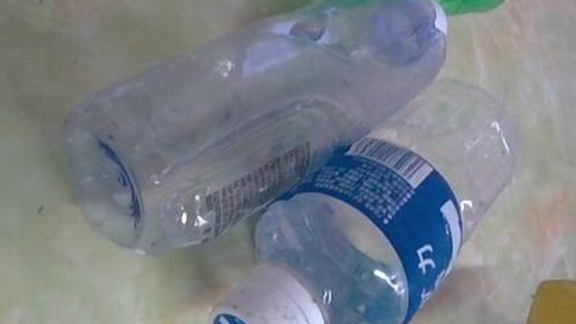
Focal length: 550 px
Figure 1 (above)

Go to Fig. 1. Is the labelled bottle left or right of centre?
Left

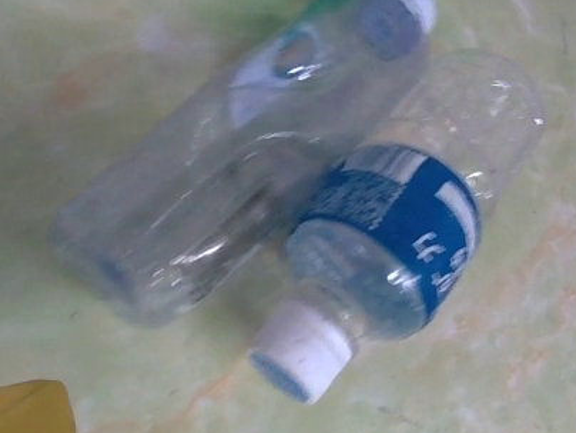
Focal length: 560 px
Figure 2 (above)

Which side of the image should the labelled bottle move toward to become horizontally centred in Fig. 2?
Left

